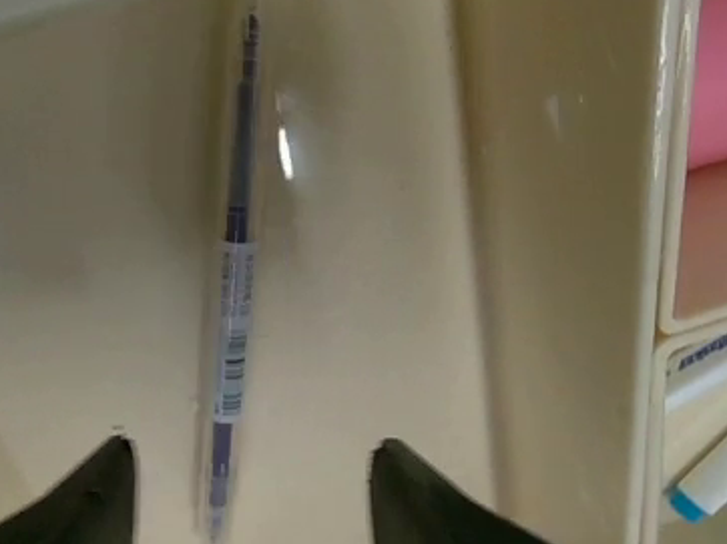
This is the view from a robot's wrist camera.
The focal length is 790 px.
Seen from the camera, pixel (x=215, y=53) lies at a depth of 157 millimetres.
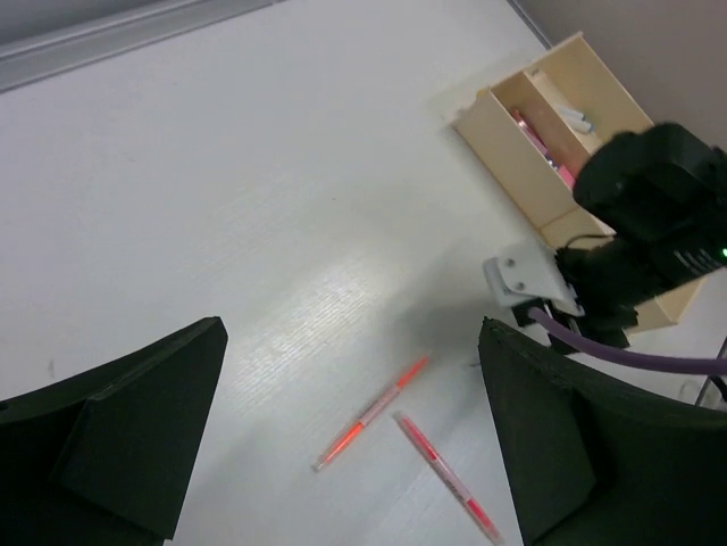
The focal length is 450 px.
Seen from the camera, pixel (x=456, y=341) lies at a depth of 452 millimetres.
